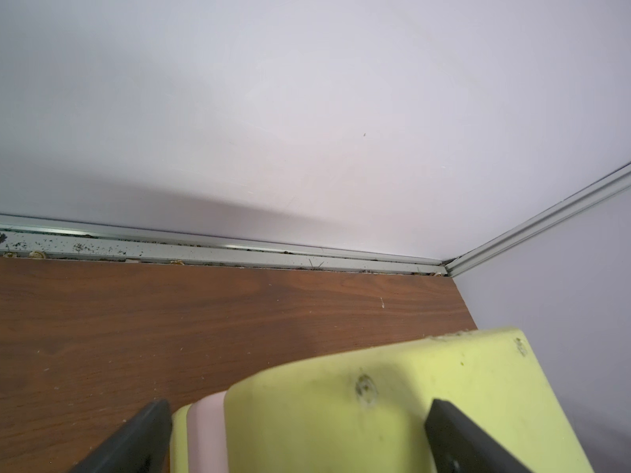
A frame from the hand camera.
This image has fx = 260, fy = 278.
Point (329,25) appears at a camera distance of 0.193 m.
In this image, the depth of point (562,273) is roughly 0.578 m.
The distance from point (562,273) to point (90,15) is 0.777 m.
From the lens, point (24,292) is about 0.215 m away.
The depth at point (116,160) is 0.222 m.
From the viewpoint of this photo, point (24,13) is 0.138 m away.
The distance separating point (24,13) and point (543,163) is roughly 0.584 m.
Seen from the camera, point (543,163) lies at a depth of 0.444 m.
